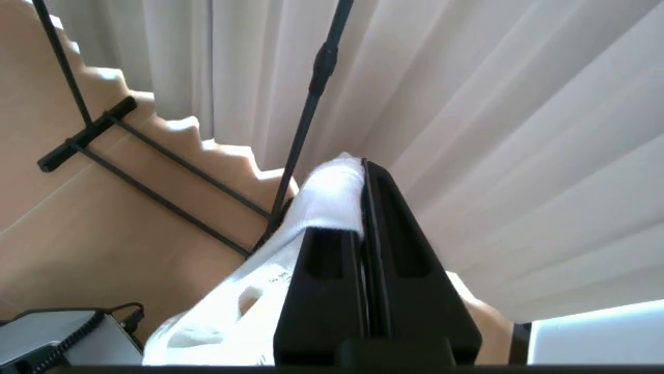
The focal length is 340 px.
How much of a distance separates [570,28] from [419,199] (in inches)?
23.15

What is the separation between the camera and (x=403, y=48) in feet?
2.407

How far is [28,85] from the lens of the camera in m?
1.261

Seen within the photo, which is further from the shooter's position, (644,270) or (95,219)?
(95,219)

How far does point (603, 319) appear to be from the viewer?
3.317 ft

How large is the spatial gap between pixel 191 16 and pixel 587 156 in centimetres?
105.3

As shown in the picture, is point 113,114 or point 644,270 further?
point 113,114

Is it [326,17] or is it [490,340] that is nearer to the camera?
[326,17]

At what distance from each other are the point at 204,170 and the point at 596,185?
120.2 cm

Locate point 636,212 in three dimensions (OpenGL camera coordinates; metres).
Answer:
(0.668, -0.055, -0.724)

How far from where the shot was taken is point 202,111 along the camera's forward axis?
1.189 meters

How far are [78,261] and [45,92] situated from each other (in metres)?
0.709

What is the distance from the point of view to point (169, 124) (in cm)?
134.7

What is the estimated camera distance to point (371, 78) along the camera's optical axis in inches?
31.47

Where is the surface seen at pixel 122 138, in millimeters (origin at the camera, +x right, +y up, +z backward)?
(-785, 184, -1261)

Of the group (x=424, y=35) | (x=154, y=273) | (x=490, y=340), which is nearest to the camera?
(x=424, y=35)

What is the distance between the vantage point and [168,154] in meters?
1.267

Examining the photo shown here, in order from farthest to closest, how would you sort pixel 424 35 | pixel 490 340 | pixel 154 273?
pixel 490 340, pixel 154 273, pixel 424 35

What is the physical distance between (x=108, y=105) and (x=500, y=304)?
1697 millimetres

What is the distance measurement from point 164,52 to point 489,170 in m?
1.031

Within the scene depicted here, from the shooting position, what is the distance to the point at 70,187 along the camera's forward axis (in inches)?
44.04

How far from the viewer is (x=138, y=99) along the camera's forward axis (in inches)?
53.59

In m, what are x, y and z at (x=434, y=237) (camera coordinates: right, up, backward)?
(0.354, -0.170, -1.140)
